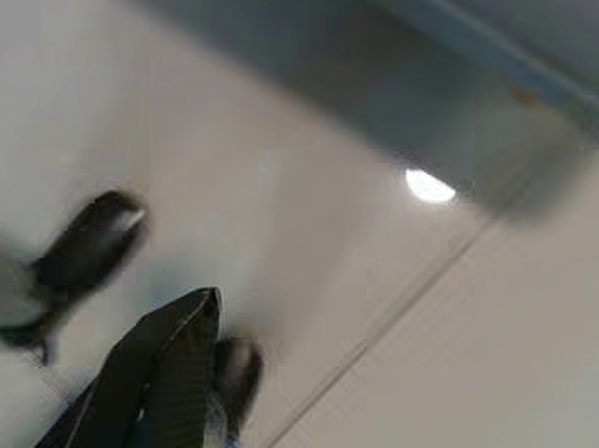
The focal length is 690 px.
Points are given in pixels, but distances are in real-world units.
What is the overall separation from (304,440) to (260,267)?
0.174 metres

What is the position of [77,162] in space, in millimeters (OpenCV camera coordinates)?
(-210, -59, 678)

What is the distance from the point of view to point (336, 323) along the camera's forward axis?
2.224ft

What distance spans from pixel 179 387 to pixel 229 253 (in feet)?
1.920

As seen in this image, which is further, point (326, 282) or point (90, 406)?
point (326, 282)

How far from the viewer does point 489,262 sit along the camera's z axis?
0.673m

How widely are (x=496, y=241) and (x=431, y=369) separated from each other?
142 mm

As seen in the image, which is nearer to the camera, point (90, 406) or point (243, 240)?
point (90, 406)

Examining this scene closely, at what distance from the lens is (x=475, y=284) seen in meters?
0.671

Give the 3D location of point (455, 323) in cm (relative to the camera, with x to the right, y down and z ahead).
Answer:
(15.5, 9.8, 66.9)

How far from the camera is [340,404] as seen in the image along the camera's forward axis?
0.672 m

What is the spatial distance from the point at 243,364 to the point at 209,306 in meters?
0.539

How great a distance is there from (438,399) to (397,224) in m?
0.178

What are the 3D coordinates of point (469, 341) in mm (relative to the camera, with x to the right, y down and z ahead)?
(169, 117, 668)

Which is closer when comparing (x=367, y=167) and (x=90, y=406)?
(x=90, y=406)

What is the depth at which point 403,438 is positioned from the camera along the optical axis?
66.9cm

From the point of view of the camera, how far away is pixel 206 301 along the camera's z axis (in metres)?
0.110

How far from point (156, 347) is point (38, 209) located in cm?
63.1

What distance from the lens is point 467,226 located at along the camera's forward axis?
0.679m

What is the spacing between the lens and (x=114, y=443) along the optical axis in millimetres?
76

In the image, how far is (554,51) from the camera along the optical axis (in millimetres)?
314
